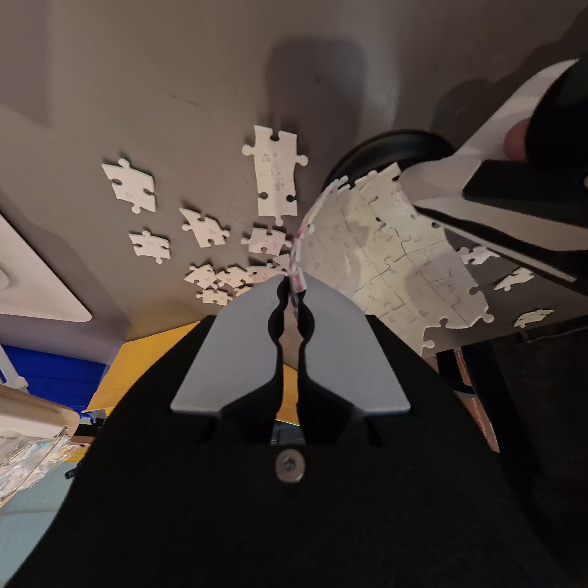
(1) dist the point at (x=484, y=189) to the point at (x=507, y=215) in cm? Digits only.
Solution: 1.2
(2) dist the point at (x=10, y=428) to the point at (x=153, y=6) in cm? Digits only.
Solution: 29.3
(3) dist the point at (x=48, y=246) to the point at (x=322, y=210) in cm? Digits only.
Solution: 24.6
